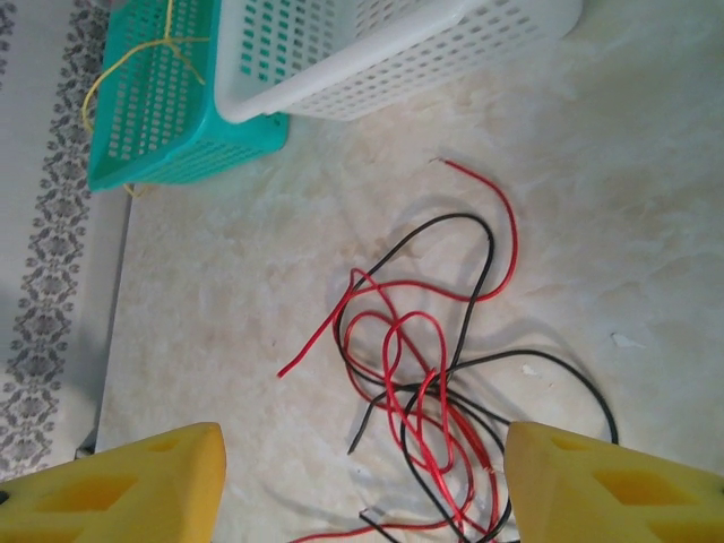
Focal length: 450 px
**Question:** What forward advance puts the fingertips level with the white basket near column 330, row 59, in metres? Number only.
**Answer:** 0.20

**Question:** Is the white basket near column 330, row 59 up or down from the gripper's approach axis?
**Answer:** up

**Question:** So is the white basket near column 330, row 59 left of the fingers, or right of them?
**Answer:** left

